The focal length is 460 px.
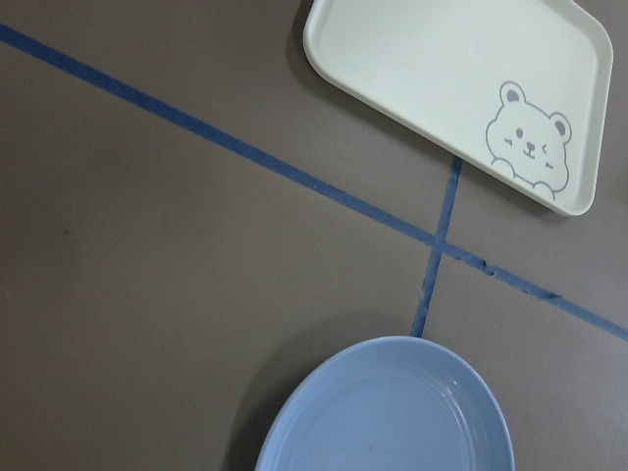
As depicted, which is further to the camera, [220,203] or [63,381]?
[220,203]

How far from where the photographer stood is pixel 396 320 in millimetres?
347

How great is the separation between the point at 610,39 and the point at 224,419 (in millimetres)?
554

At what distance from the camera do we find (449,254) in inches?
14.76

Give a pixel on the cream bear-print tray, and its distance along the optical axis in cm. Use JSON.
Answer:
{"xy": [451, 88], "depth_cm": 39.3}

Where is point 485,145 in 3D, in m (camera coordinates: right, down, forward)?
(0.150, -0.081, 0.401)

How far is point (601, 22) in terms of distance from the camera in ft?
1.644

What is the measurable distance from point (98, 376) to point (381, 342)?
176 mm

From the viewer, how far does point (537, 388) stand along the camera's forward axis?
394 millimetres

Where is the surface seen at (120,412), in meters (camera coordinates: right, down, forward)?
(-0.112, 0.101, 0.264)

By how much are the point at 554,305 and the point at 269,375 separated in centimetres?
27.4

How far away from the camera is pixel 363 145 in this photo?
0.354 m

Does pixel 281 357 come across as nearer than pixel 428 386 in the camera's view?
Yes

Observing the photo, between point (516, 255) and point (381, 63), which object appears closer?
point (381, 63)

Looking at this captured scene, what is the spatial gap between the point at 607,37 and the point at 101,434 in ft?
1.913

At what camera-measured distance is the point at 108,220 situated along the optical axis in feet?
0.900

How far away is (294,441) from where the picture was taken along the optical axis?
0.963 ft

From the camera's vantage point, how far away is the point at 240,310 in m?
0.300
